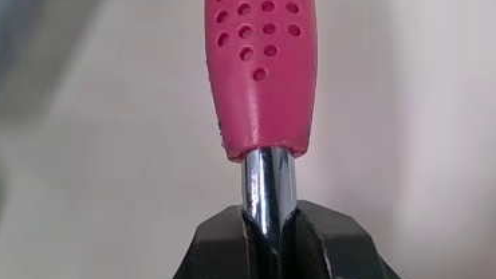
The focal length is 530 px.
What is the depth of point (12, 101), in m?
0.146
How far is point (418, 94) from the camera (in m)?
0.141
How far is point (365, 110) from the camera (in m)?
0.140
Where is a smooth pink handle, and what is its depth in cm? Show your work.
Pixel: (262, 23)
Edges: (205, 8), (313, 8)
Size in pixels = 313 - 205 = 108 px
Real size ≈ 2.2 cm
Distance = focal length · real size / size in pixels = 530 · 2.2 / 108 = 10.8 cm
